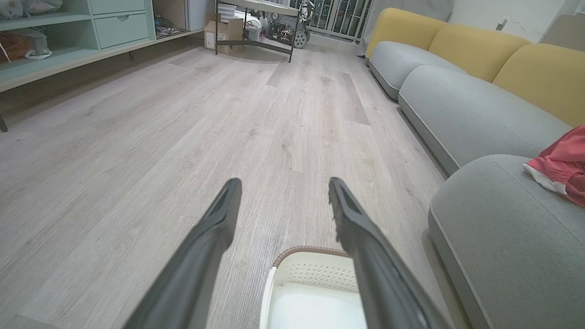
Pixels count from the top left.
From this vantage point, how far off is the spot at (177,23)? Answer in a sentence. The range from the camera to the spot at (177,23) is 1.78 meters.
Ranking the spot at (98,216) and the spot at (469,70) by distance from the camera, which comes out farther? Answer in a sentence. Of the pair the spot at (98,216) and the spot at (469,70), the one farther out is the spot at (469,70).
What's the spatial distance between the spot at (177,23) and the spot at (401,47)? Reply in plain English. Straight-line distance, the spot at (177,23) to the spot at (401,47): 2.03 meters.
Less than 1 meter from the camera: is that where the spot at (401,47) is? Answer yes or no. No
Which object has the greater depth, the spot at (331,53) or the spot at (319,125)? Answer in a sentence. Of the spot at (331,53) and the spot at (319,125), the one farther from the camera is the spot at (331,53).
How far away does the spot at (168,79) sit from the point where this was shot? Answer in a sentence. The photo places the spot at (168,79) at a depth of 1.40 meters.
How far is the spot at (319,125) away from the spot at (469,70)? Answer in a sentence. Going straight from the spot at (319,125) to the spot at (469,70) covers 1.55 meters.
